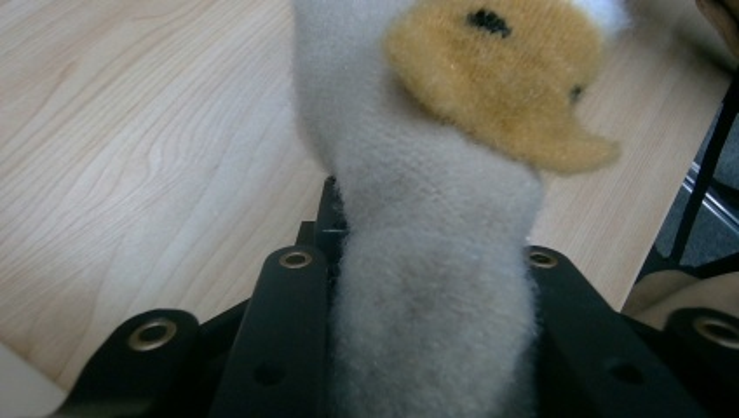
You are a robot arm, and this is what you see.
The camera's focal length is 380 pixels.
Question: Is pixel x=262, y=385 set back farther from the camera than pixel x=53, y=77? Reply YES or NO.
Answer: NO

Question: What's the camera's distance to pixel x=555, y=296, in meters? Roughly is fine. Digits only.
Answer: 0.07

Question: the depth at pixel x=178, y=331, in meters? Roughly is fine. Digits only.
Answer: 0.06

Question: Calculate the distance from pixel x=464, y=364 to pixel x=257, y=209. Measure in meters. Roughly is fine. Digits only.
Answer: 0.18

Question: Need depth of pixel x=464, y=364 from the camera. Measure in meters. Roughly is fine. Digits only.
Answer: 0.06

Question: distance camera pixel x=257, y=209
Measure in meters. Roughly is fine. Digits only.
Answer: 0.22

